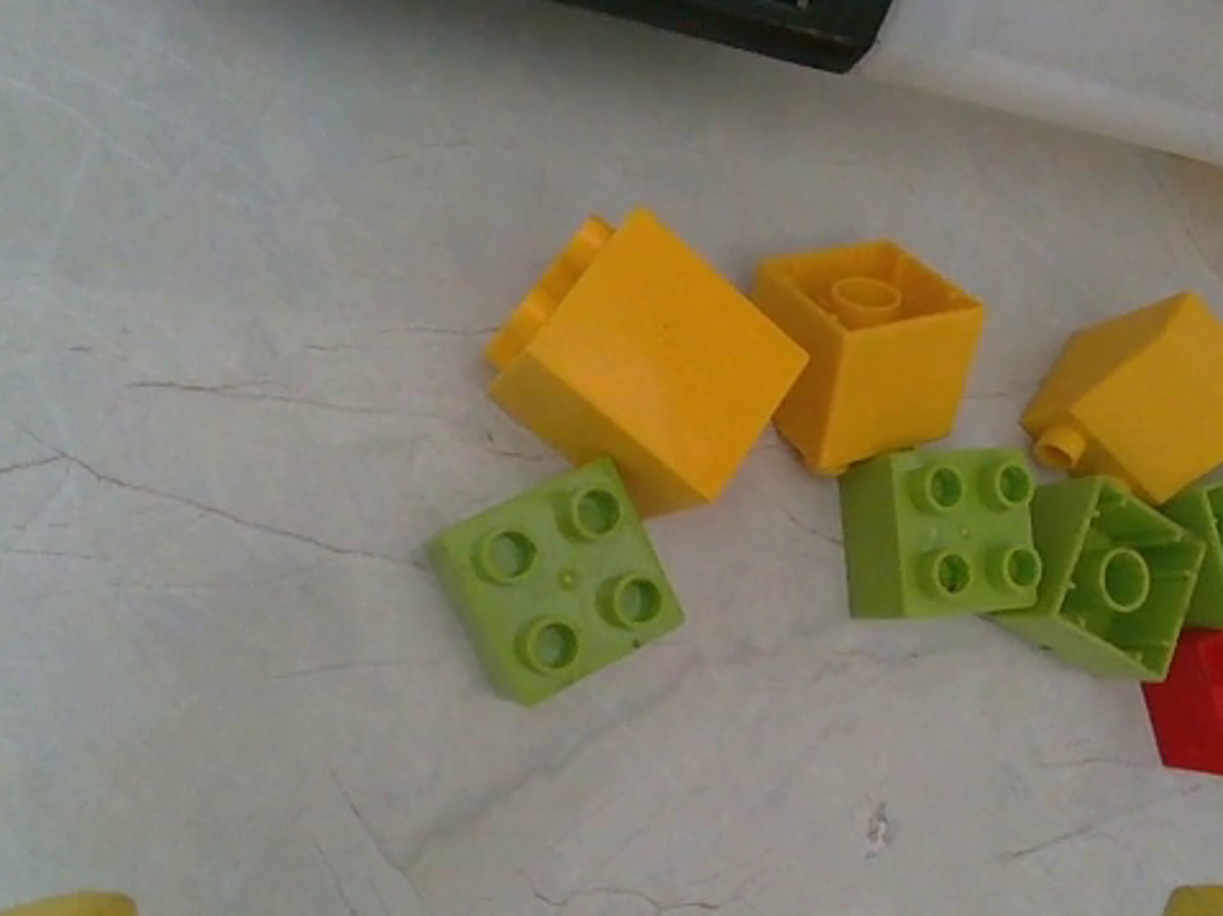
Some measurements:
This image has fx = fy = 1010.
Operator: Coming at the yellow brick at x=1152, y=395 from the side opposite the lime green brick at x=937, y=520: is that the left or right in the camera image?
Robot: right
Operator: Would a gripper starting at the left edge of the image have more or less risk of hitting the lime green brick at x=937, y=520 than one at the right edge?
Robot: less
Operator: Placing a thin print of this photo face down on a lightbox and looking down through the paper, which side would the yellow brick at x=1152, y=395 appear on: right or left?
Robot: left
